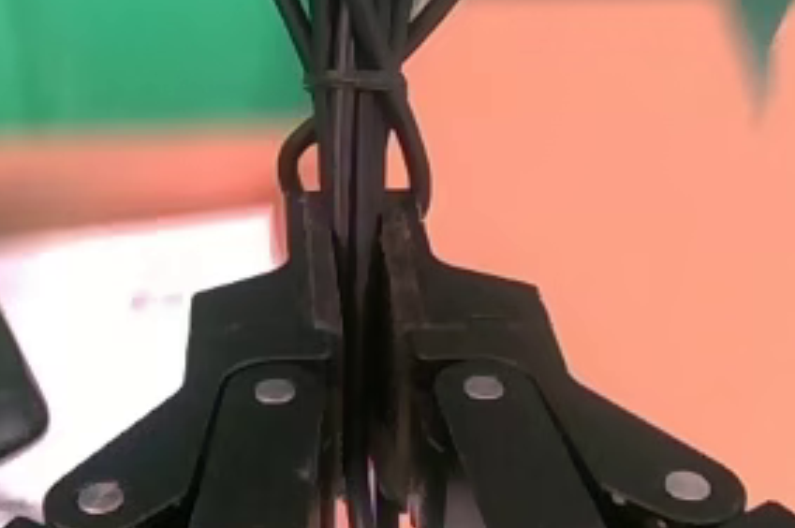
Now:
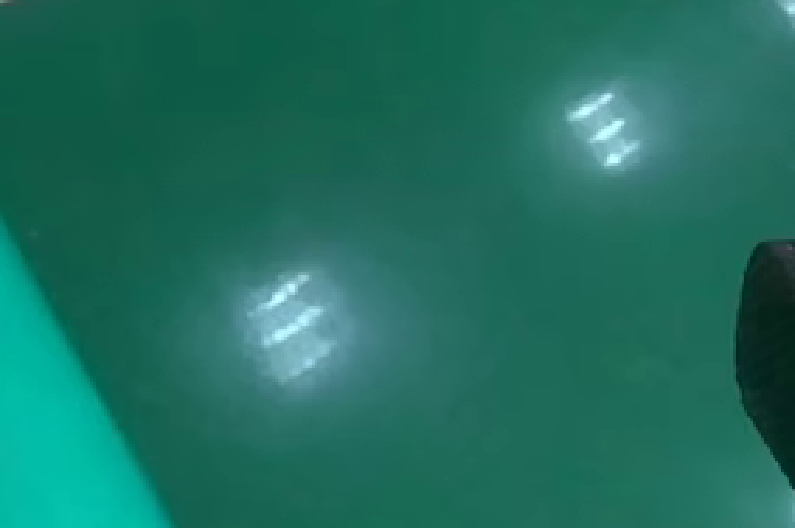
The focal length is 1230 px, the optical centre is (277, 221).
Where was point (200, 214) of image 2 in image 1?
out of view
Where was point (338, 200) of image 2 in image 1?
out of view
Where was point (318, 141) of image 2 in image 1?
out of view
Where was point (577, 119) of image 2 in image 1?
out of view
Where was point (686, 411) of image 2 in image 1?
out of view
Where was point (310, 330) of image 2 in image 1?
out of view
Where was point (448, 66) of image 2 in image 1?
out of view
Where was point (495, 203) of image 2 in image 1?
out of view
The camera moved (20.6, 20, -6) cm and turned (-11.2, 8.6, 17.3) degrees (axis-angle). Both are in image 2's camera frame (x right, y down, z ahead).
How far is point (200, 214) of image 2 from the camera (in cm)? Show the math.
In image 1: out of view, so can't triangulate
Depth ≈ 51.5 cm
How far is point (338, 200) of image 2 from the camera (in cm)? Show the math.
In image 1: out of view, so can't triangulate
Depth ≈ 55.1 cm
